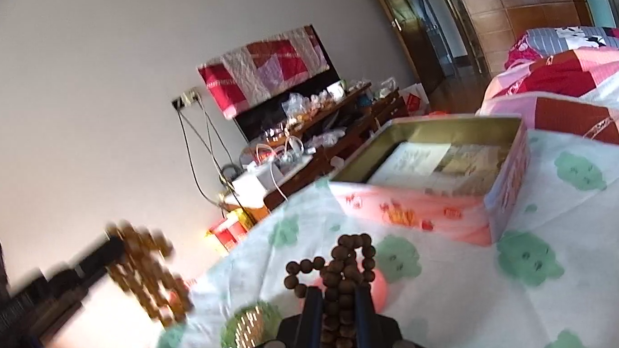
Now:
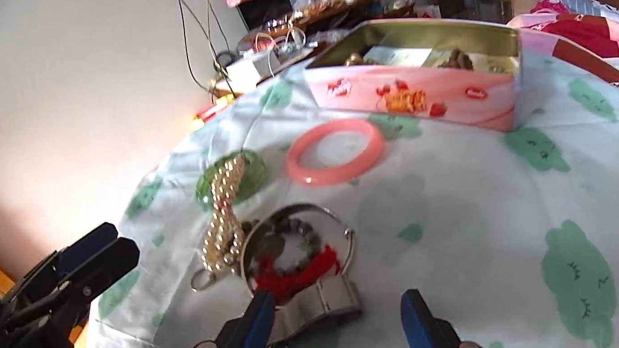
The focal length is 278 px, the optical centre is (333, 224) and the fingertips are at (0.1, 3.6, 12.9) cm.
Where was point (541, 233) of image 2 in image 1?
out of view
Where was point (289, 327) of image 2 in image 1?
out of view
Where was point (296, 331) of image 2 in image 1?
out of view
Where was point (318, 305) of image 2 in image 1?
out of view
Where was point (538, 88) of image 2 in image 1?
[528, 179]
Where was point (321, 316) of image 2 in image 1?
out of view
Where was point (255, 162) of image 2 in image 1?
[273, 316]
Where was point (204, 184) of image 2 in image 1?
[227, 335]
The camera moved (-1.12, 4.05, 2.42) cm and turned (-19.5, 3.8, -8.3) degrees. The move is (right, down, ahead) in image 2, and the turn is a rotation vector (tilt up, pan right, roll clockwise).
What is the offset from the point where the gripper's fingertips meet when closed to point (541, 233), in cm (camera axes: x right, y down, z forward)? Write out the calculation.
Same point in image 1: out of view, so can't triangulate
Depth by eye: about 11.8 cm
Right of the camera: about 11.1 cm
Down from the camera: about 0.5 cm
From the fingertips = (right, down, depth) - fingertips = (11.1, 0.5, 11.8) - (0.1, 3.6, 12.9) = (11.0, -3.1, -1.1) cm
Between the fingers? no
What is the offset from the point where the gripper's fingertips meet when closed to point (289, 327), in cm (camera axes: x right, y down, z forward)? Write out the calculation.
Same point in image 1: out of view, so can't triangulate
Depth by eye: about 12.5 cm
Right of the camera: about -2.1 cm
Down from the camera: about 4.9 cm
From the fingertips = (right, down, depth) - fingertips = (-2.1, 4.9, 12.5) - (0.1, 3.6, 12.9) = (-2.2, 1.3, -0.4) cm
Between the fingers? maybe
